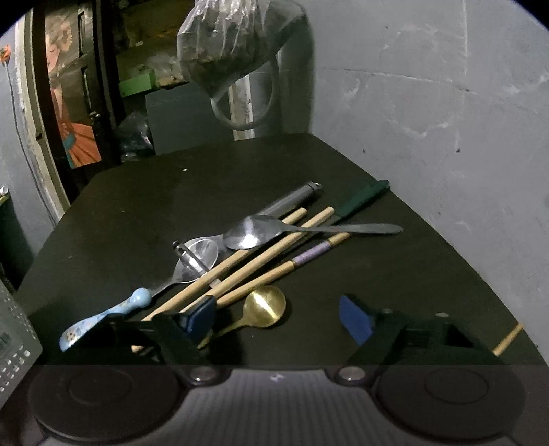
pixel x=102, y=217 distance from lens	28.6 centimetres
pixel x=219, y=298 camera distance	16.6 centimetres
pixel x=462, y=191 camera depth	17.8 centimetres
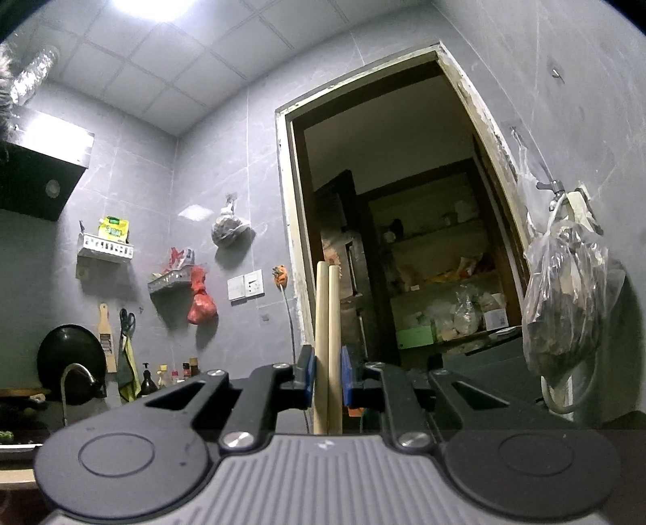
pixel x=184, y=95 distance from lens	122.9 centimetres
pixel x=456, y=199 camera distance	192.2 centimetres
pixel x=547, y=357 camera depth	38.1 centimetres
